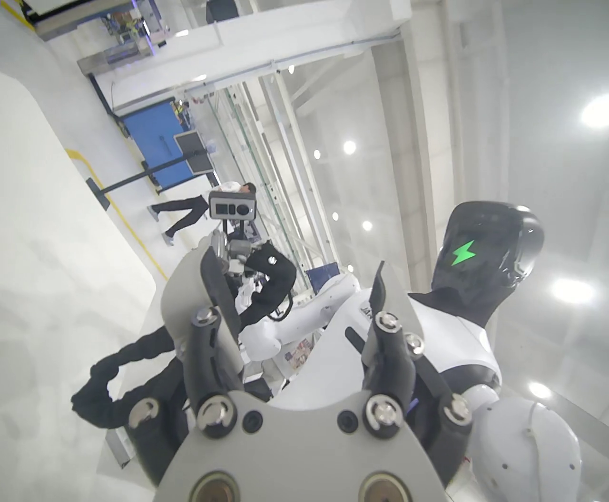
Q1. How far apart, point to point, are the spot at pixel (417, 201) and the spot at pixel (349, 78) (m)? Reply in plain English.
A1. The actual distance between the spot at pixel (417, 201) and the spot at pixel (349, 78) is close to 2.718 metres.

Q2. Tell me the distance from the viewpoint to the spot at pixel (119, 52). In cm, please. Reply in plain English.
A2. In camera coordinates, the spot at pixel (119, 52) has a depth of 312.9 centimetres.

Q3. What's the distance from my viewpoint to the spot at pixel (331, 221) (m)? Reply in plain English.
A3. In camera coordinates, the spot at pixel (331, 221) has a depth of 6.207 metres.

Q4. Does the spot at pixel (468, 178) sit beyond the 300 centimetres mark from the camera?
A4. yes

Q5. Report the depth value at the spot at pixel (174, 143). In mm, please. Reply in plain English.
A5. The camera is separated from the spot at pixel (174, 143) by 4026 millimetres.

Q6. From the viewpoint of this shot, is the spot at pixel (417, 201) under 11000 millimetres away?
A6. yes

